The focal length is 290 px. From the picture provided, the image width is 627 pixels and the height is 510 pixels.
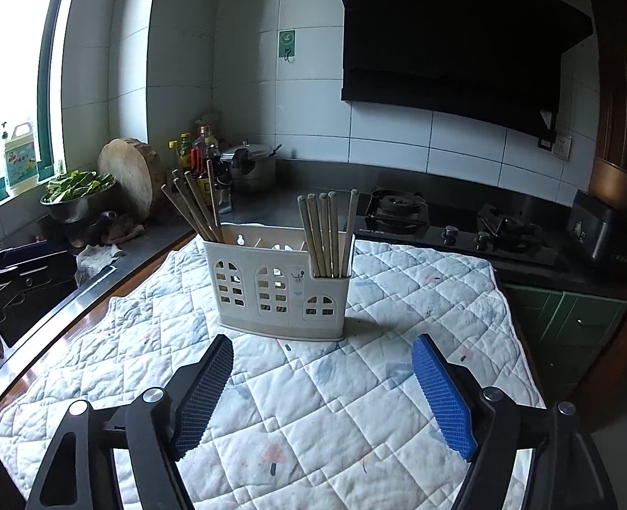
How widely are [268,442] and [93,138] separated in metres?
1.203

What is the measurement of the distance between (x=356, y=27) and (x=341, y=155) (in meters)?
0.549

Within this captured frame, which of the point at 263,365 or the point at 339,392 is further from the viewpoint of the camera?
the point at 263,365

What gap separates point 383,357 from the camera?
0.365m

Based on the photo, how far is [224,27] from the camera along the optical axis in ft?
3.173

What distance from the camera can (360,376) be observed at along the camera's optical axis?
0.336m

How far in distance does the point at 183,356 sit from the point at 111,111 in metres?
1.079

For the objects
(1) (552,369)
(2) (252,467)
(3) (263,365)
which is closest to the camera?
(2) (252,467)

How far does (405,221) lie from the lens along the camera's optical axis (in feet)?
2.820

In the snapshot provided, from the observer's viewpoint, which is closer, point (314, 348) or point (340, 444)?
point (340, 444)

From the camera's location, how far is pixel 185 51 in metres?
0.861

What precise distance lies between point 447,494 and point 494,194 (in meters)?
1.141

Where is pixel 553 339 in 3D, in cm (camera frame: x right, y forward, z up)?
(79.3, 66.2, -27.4)

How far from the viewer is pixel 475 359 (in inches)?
13.62

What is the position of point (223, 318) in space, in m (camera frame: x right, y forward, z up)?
(-0.136, 0.407, -0.094)

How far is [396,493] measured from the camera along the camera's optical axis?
0.194 m

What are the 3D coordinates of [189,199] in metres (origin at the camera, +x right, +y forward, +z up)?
(-0.143, 0.305, 0.065)

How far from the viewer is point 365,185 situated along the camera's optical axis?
1148 millimetres

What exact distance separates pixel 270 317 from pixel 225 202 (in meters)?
0.645

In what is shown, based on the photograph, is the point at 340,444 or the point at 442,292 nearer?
the point at 340,444

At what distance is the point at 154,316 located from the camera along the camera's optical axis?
42.3cm

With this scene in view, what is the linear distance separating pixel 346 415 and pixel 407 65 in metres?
1.076

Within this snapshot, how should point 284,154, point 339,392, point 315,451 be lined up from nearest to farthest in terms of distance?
1. point 315,451
2. point 339,392
3. point 284,154
